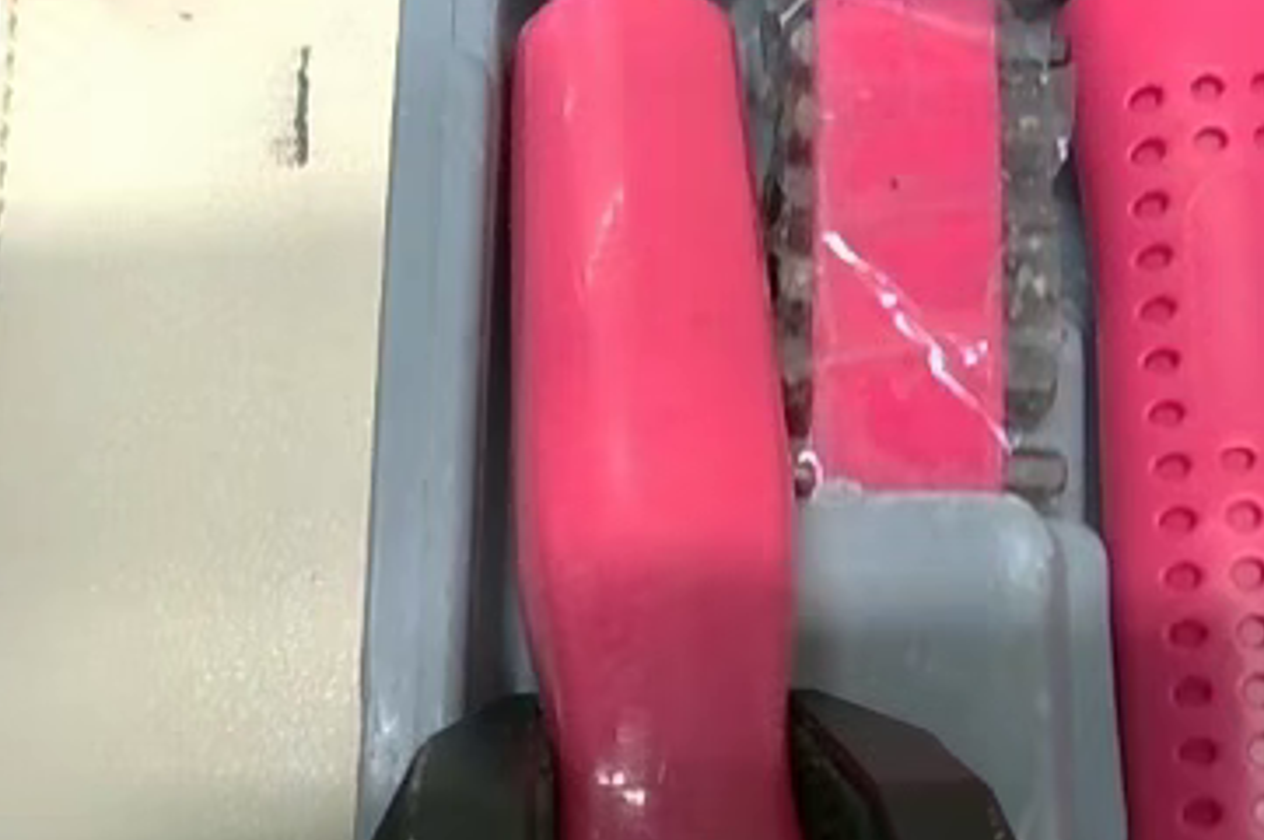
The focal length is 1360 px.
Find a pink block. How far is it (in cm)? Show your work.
Position in the image: (912, 197)
Endpoints: (810, 231), (1003, 231)
Size in the image = 1003 - 810 = 193 px
Real size ≈ 1.6 cm
Depth = focal length · real size / size in the image = 1360 · 1.6 / 193 = 11.3 cm
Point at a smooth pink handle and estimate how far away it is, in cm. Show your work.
Position in the image: (642, 376)
Endpoints: (549, 722), (786, 705)
Size in the image = √((786 - 549)² + (722 - 705)²) = 238 px
Real size ≈ 1.6 cm
Depth = focal length · real size / size in the image = 1360 · 1.6 / 238 = 9.1 cm
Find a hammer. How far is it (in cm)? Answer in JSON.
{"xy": [1223, 411], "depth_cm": 10.3}
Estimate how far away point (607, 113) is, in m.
0.106
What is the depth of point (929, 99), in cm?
11.0
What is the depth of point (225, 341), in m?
0.127
